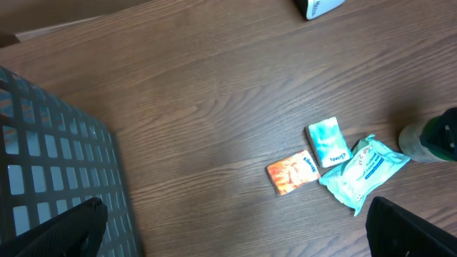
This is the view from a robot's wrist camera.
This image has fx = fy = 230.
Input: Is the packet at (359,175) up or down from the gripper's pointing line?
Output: down
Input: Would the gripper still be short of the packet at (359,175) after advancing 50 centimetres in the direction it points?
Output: no
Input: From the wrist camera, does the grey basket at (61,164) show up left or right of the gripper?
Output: left
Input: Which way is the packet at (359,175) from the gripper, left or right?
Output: right
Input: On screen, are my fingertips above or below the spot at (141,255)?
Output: above
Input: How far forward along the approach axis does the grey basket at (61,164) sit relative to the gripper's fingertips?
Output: 140 millimetres
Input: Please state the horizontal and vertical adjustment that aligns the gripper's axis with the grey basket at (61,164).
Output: left 186 millimetres; down 75 millimetres
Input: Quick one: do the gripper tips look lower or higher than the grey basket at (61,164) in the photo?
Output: lower
